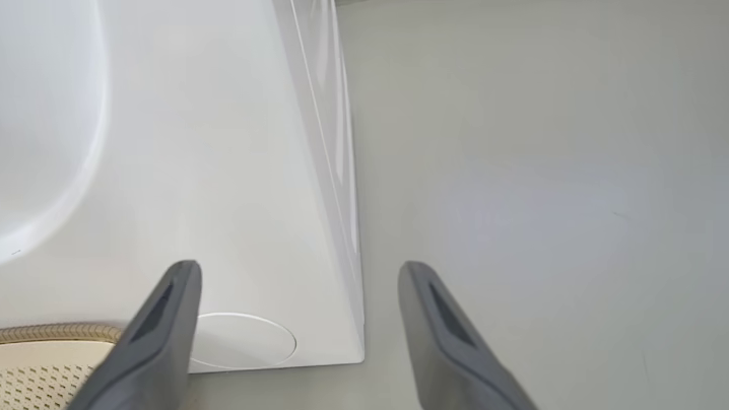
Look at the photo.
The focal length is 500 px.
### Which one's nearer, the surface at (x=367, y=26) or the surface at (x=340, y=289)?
the surface at (x=340, y=289)

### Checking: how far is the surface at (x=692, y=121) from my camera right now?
62.0 cm

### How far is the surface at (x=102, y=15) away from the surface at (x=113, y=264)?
18.5 cm

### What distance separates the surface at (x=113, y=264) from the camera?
31.9 cm

